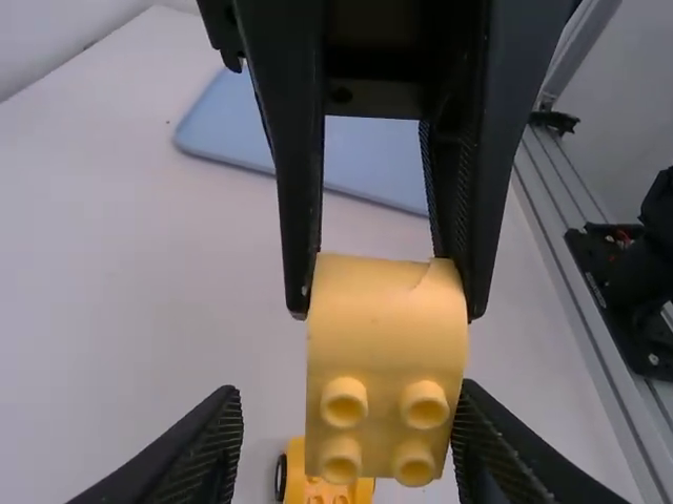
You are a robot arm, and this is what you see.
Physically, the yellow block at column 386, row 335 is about 5.0 cm in length.
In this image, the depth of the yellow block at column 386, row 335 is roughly 8.1 cm.
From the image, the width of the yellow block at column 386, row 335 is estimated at 3.2 cm.
